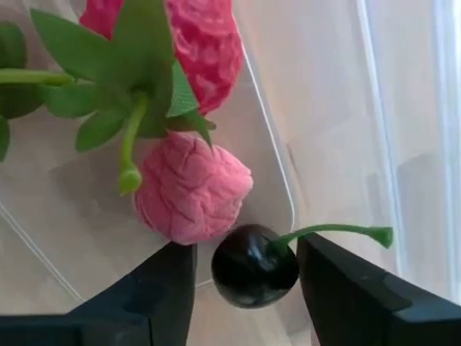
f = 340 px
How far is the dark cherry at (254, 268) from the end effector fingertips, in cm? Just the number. 1.2
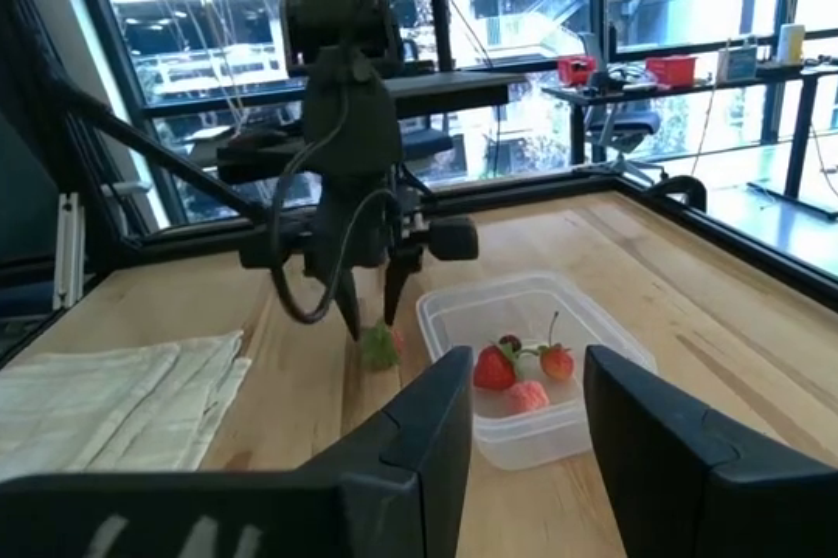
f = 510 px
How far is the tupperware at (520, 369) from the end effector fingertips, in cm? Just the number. 29.3
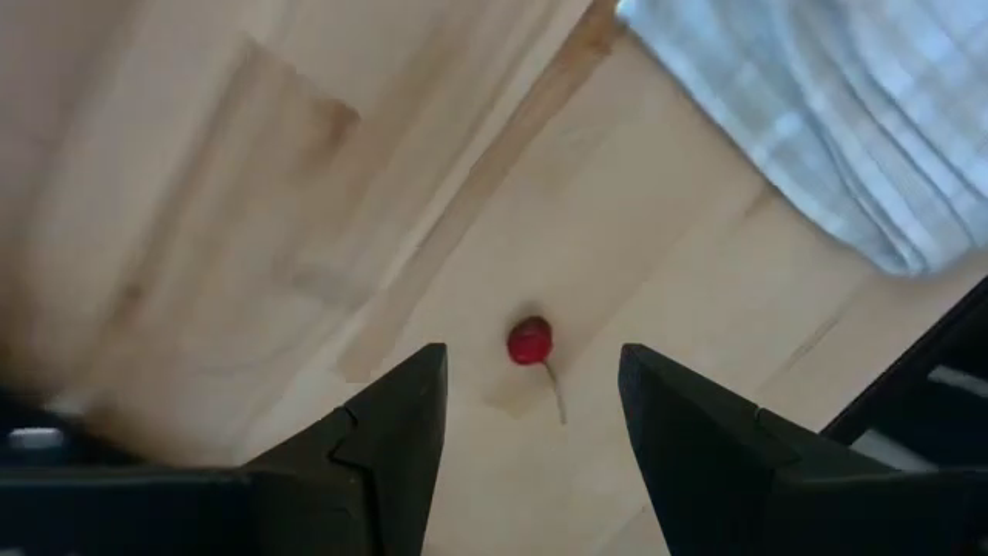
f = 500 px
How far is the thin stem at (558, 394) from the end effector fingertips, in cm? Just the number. 14.3
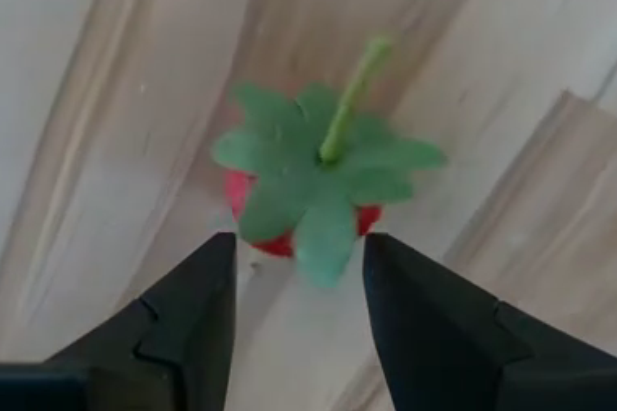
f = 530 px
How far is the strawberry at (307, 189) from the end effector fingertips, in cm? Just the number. 1.5
